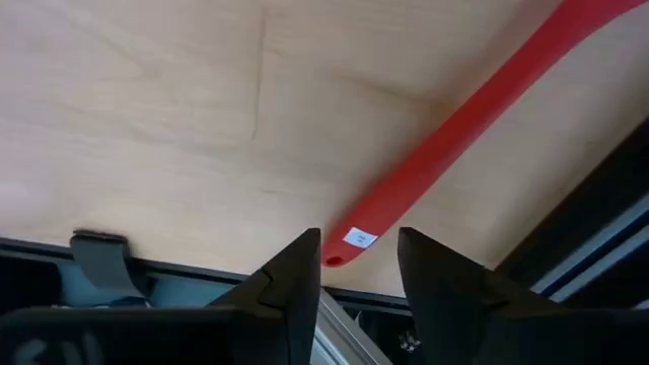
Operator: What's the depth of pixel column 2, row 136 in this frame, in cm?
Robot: Approximately 14.0 cm.
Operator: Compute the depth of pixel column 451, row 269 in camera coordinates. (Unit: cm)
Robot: Around 7.4 cm.
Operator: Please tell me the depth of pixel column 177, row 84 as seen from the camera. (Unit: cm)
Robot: The camera is 11.7 cm from pixel column 177, row 84.
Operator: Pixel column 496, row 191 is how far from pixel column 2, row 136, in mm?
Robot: Close to 215 mm.
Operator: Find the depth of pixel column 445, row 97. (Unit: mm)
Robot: 112 mm from the camera.
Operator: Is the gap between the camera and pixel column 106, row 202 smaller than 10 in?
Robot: Yes.
